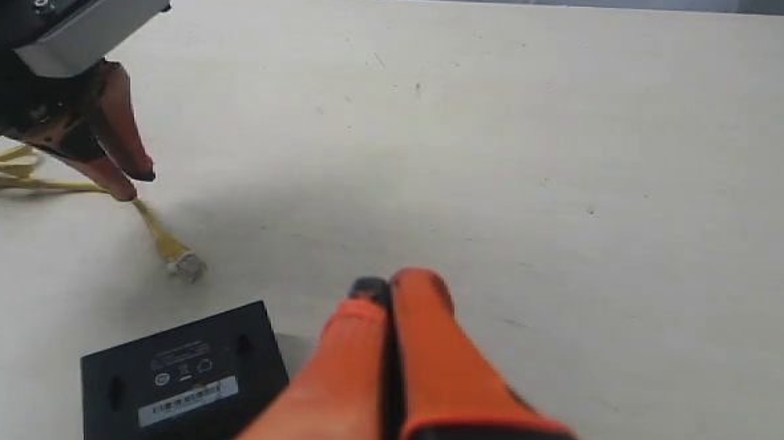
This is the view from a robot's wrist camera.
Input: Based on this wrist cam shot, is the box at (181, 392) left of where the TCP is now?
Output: yes
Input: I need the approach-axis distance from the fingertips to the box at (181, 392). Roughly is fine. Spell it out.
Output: one hundred twenty-six millimetres
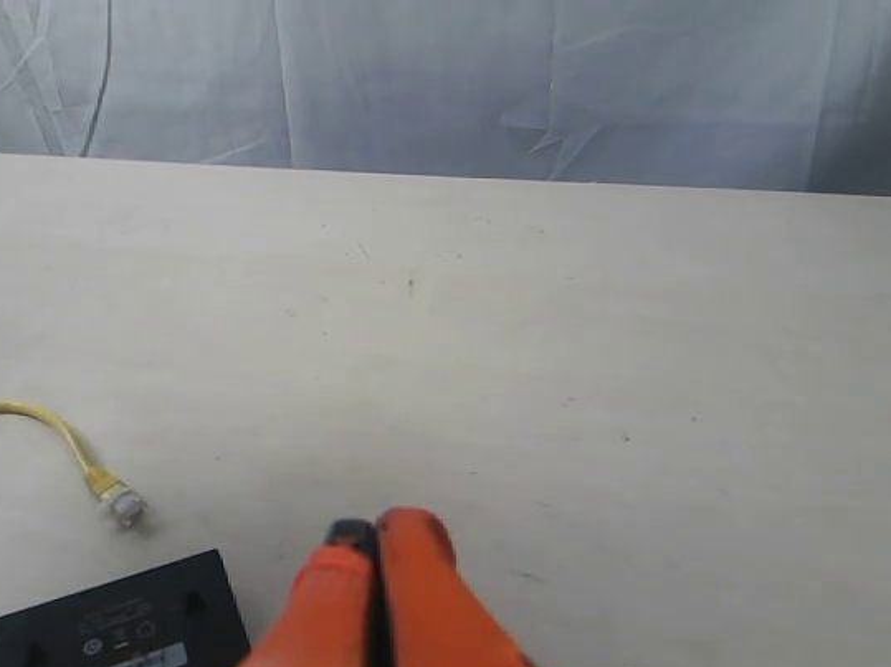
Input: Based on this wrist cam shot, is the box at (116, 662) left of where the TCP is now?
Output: yes
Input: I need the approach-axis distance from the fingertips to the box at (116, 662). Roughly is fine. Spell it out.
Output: one hundred twenty-eight millimetres
